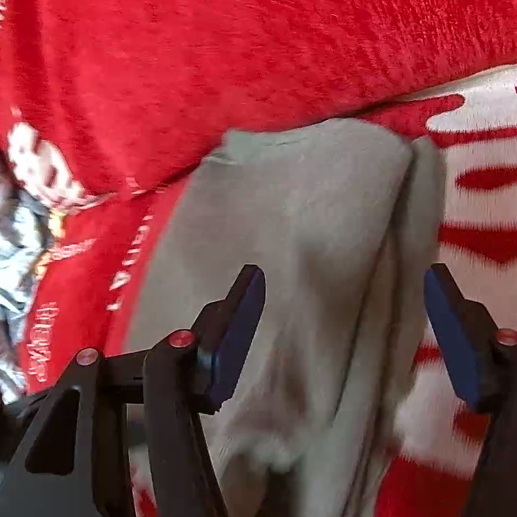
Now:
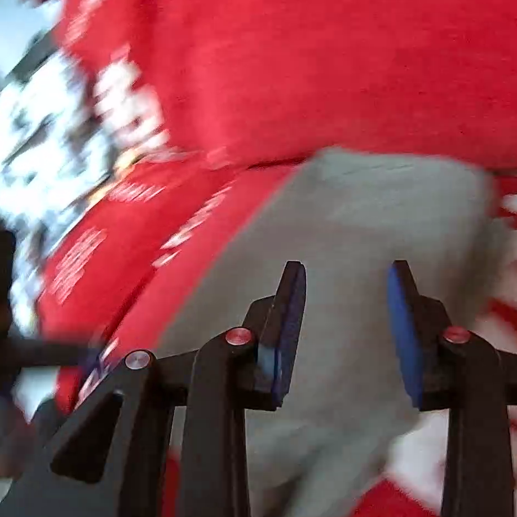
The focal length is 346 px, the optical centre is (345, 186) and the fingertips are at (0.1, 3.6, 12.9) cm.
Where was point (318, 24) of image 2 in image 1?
[179, 10]
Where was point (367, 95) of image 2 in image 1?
[244, 64]
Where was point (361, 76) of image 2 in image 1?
[232, 47]
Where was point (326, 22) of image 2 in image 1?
[185, 5]
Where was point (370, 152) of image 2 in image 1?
[266, 123]
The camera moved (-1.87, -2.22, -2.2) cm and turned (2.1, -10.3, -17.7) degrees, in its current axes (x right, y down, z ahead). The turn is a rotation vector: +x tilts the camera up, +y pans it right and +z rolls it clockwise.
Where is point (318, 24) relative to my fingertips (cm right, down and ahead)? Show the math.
In image 1: (179, 10)
Lens distortion: too large to triangulate
Depth ≈ 26.3 cm
Right of the camera ≈ -2.2 cm
Down from the camera ≈ -13.4 cm
From the fingertips = (right, down, depth) − fingertips = (-2.2, -13.4, 26.3) − (0.1, 3.6, 12.9) = (-2.3, -17.0, 13.4) cm
Between the fingers? no
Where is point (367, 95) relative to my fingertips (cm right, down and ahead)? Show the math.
In image 1: (244, 64)
Lens distortion: too large to triangulate
Depth ≈ 28.2 cm
Right of the camera ≈ 1.8 cm
Down from the camera ≈ -7.7 cm
From the fingertips = (right, down, depth) − fingertips = (1.8, -7.7, 28.2) − (0.1, 3.6, 12.9) = (1.7, -11.3, 15.3) cm
Between the fingers? no
